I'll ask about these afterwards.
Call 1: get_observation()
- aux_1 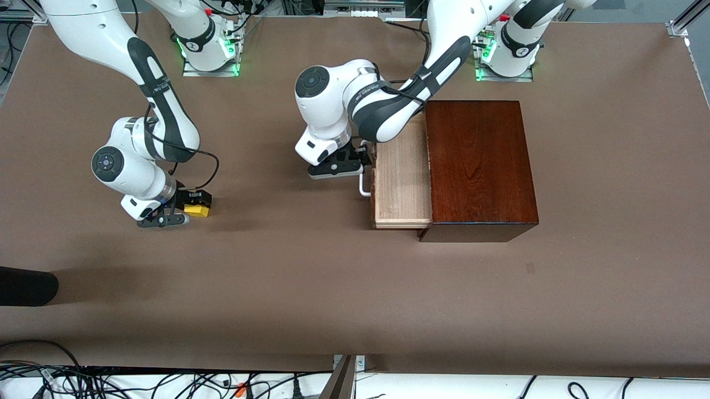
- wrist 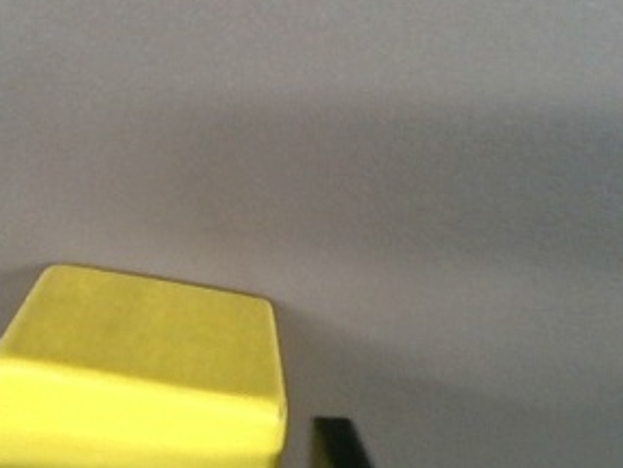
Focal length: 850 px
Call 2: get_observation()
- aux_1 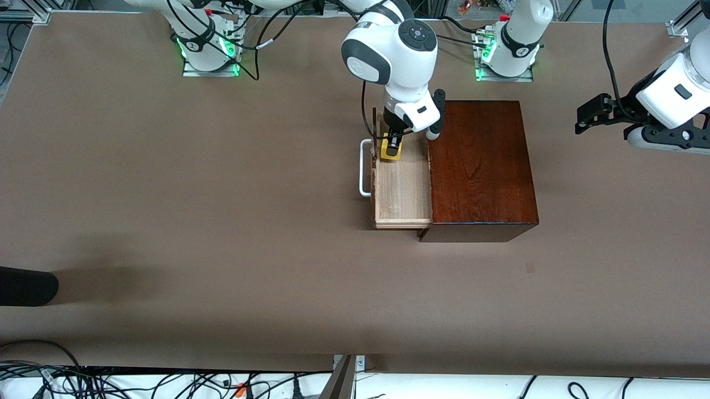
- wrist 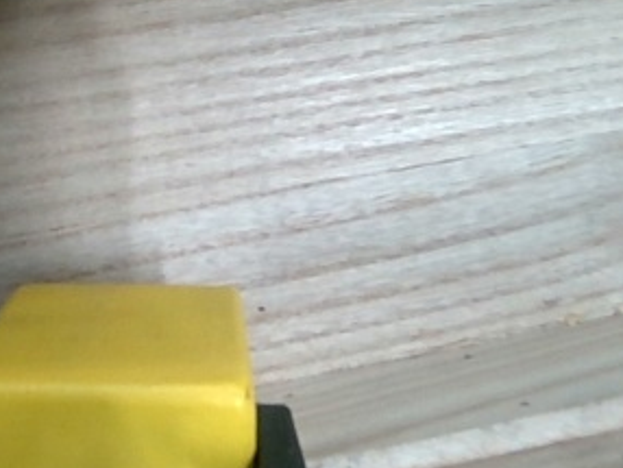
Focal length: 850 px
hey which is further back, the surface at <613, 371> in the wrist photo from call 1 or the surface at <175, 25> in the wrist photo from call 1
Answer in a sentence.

That would be the surface at <613, 371> in the wrist photo from call 1.

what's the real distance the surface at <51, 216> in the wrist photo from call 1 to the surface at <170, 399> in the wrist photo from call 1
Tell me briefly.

58 mm or so.

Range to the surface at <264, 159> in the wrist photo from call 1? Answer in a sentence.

That's 173 mm.

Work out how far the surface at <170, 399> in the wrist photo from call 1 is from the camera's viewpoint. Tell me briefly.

Approximately 135 mm.

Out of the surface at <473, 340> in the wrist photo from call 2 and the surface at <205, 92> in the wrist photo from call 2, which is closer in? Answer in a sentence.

Pretty sure it's the surface at <205, 92> in the wrist photo from call 2.

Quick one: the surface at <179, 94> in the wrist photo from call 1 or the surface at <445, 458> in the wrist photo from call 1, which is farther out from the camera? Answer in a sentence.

The surface at <445, 458> in the wrist photo from call 1 lies farther out.

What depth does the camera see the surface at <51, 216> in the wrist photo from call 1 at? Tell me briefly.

Depth: 172 mm.

